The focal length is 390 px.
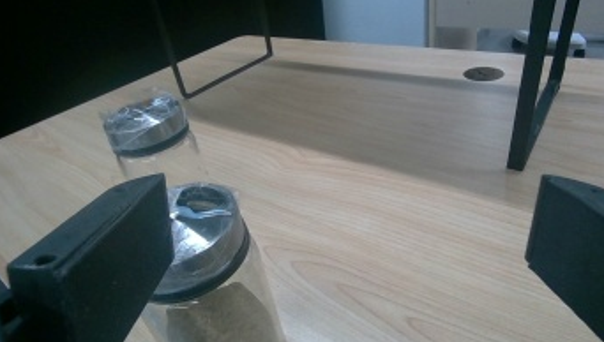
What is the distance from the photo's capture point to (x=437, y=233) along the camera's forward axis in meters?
0.328

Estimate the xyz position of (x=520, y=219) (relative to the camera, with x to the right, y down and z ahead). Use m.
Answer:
(0.188, 0.042, 0.325)

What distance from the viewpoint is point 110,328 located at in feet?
0.224

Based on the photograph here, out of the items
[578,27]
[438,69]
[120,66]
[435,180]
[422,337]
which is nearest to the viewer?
[422,337]

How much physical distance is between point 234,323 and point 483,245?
0.696ft

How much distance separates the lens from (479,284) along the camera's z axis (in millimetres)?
279

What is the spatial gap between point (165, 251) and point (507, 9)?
6.122ft

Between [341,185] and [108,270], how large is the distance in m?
0.351

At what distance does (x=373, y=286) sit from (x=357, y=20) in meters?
2.020

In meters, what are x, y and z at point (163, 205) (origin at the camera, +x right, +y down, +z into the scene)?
(-0.032, 0.008, 0.090)

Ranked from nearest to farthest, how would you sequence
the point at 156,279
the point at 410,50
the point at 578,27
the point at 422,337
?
the point at 156,279 < the point at 422,337 < the point at 410,50 < the point at 578,27

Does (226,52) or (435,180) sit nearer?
(435,180)

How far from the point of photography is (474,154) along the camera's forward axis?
418 millimetres

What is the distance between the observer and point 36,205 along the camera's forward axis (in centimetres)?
47.1

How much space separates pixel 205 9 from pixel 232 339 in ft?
4.602

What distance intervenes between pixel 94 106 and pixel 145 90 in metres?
0.097

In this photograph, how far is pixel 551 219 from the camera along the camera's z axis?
3.46 inches

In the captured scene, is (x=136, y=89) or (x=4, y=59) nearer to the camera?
(x=136, y=89)

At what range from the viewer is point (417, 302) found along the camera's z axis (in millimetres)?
275

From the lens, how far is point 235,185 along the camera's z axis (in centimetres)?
44.2

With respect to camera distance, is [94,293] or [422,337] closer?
[94,293]

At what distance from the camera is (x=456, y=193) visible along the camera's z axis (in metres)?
0.368

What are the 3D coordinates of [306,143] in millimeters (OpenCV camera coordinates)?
(6, -36, 498)
